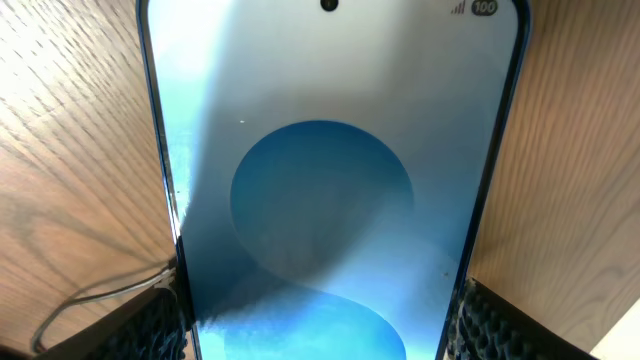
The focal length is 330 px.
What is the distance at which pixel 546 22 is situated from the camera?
170 millimetres

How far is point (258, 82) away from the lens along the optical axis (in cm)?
6.8

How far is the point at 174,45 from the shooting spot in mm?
65

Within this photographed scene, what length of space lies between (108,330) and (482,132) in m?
0.089

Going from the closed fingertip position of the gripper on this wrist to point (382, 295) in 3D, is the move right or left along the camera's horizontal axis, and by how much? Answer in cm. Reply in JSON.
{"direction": "right", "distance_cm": 1.7}

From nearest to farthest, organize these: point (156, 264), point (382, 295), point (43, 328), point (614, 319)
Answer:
point (382, 295) < point (156, 264) < point (43, 328) < point (614, 319)

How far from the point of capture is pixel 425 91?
6.8 cm

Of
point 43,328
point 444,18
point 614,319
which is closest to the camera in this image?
point 444,18

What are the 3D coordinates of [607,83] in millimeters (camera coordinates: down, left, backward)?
(-61, -180, -203)

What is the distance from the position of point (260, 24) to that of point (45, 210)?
8.82 inches

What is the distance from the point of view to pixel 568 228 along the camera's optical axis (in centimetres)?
31.9

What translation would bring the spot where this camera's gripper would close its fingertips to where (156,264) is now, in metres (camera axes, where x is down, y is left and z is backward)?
(0.034, 0.133, -0.165)

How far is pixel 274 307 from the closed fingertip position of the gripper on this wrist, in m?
0.014

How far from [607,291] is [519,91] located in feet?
1.422

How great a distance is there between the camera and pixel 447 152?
7.3 cm

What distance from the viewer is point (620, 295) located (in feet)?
1.554

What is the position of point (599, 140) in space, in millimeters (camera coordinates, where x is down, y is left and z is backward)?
(-30, -205, -238)

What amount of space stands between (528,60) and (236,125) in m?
0.186

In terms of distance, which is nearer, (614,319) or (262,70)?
(262,70)

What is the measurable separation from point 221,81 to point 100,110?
0.138 m

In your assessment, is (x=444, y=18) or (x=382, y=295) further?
(x=382, y=295)

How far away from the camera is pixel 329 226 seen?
8.0 cm

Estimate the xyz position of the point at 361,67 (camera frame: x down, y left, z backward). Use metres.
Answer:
(-0.023, -0.008, -0.066)

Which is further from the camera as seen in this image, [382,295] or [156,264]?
[156,264]

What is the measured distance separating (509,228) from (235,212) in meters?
0.298

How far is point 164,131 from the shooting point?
7.2 cm

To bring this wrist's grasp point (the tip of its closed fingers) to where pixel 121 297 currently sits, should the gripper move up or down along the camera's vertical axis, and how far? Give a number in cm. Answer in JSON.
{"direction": "down", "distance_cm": 7.0}
